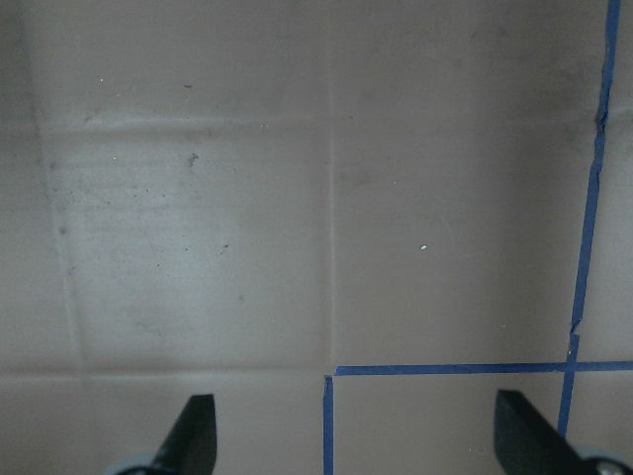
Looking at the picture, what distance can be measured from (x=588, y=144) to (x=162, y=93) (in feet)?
1.207

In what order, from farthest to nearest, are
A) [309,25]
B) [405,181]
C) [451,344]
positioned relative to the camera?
[451,344], [405,181], [309,25]

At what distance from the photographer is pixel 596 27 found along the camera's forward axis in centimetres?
37.4

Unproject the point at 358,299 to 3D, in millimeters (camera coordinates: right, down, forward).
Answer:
(37, 58, 432)

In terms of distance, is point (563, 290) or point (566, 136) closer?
point (566, 136)

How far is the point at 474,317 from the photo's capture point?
434 mm

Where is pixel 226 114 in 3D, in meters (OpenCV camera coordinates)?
(-0.079, -0.105, 0.393)

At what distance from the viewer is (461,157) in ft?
1.312

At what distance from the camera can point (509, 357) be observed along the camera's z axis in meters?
0.444

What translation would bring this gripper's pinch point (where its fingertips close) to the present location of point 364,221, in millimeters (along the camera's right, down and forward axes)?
(30, -72, 254)

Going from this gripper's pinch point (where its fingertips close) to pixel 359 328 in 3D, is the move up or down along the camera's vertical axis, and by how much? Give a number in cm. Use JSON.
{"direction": "down", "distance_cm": 2.9}

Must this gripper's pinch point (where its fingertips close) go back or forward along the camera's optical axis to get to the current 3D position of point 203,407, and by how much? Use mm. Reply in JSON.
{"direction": "back", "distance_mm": 25}

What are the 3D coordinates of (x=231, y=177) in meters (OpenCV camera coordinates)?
(-0.076, -0.053, 0.406)

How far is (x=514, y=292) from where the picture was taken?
0.428 meters

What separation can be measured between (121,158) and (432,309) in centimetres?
31.3

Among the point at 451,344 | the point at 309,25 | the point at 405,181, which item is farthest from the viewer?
the point at 451,344

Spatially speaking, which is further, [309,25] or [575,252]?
[575,252]

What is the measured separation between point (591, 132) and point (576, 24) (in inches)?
3.52

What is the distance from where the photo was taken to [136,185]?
0.408m

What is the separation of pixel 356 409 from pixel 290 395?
6.8 cm

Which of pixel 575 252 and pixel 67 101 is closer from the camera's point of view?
pixel 67 101

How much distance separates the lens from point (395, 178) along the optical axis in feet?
1.328

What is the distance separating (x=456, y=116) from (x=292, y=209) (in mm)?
162

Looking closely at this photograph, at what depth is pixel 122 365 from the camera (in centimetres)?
45.0

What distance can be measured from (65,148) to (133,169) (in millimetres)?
60

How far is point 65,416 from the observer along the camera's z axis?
1.525ft

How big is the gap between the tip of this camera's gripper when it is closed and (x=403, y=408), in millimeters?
327
